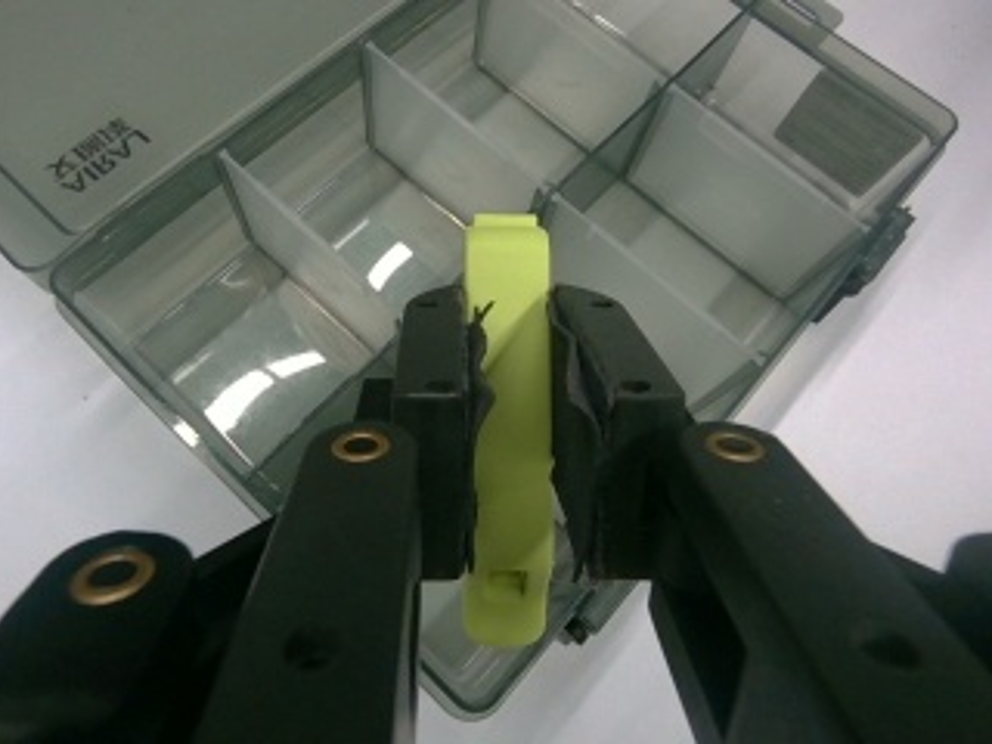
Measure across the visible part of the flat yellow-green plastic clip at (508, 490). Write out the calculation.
Real size ≈ 6.2 cm
Edge pixels: (507, 646), (511, 215)
Size in pixels = sqrt((511 - 507)^2 + (646 - 215)^2) = 431 px
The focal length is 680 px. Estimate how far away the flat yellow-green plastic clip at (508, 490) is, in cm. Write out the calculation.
Depth = focal length * real size / size in pixels = 680 * 6.2 / 431 = 9.8 cm
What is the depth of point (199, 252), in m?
0.192
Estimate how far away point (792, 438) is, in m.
0.191
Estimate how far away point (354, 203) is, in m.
0.204
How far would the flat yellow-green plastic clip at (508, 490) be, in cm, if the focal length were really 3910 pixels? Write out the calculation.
Depth = focal length * real size / size in pixels = 3910 * 6.2 / 431 = 56.2 cm
